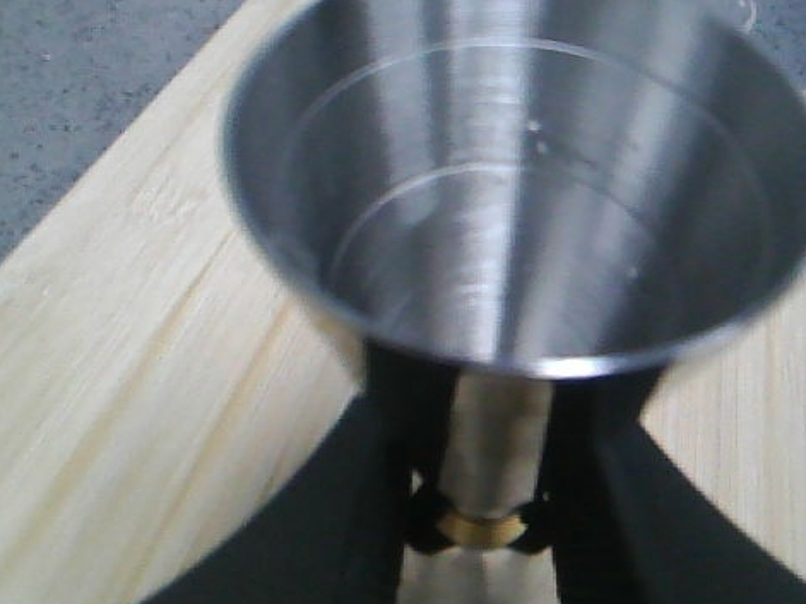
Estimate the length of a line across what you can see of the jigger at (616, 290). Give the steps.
Physical size ≈ 3.4 cm
Edges: (310, 310), (792, 280)
Size in the image = √((792 - 310)² + (310 - 280)²) = 483 px
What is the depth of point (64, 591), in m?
0.15
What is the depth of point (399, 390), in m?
0.06
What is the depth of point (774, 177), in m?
0.07
